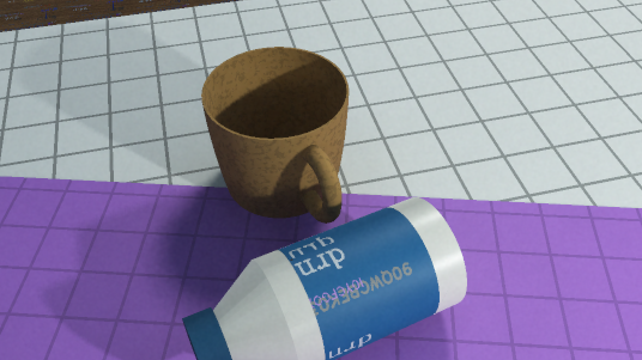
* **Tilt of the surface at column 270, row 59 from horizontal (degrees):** 89 deg
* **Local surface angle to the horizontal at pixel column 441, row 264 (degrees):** 45 deg
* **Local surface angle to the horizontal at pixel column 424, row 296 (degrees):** 68 deg
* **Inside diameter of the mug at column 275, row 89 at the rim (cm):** 7.5 centimetres
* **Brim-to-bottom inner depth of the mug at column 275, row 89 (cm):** 6.4 centimetres
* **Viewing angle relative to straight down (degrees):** 43 deg
